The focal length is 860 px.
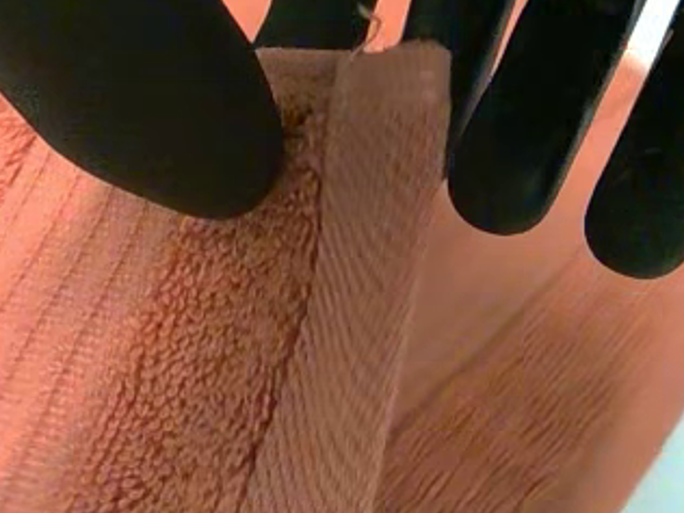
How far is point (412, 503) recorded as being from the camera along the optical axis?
0.171 meters

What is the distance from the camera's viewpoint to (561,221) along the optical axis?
235 mm

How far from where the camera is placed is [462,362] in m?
0.196

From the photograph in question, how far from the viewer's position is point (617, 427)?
195 millimetres

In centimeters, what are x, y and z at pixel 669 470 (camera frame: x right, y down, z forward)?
(7.6, 5.0, 19.4)

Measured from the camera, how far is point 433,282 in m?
0.211

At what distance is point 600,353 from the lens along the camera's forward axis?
0.682 ft

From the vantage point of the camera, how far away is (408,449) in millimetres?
179

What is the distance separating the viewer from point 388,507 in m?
0.170

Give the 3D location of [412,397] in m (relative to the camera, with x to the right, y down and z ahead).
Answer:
(0.016, 0.031, 0.187)

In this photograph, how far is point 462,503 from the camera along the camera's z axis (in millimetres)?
174
